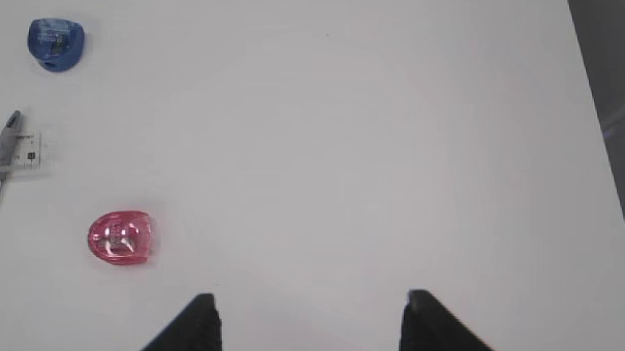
The gripper must shift which way to line up with the pink sharpener near (x=121, y=238), left or right?
Answer: Left, no doubt.
What forward distance along the gripper's axis separates the fingertips from the pink sharpener near (x=121, y=238)? A rough figure will do.
Answer: Roughly 22 centimeters ahead of the tips.
